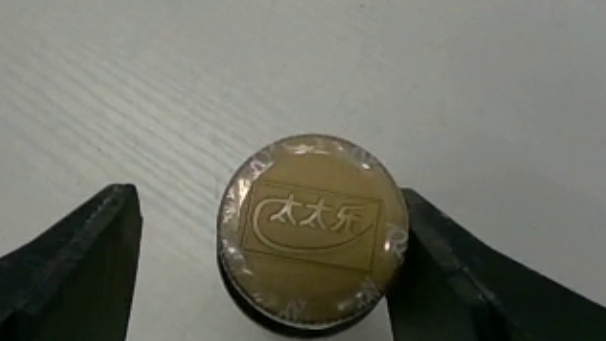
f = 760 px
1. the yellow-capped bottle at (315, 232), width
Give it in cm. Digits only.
2.7
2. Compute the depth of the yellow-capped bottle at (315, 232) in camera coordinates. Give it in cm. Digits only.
10.7
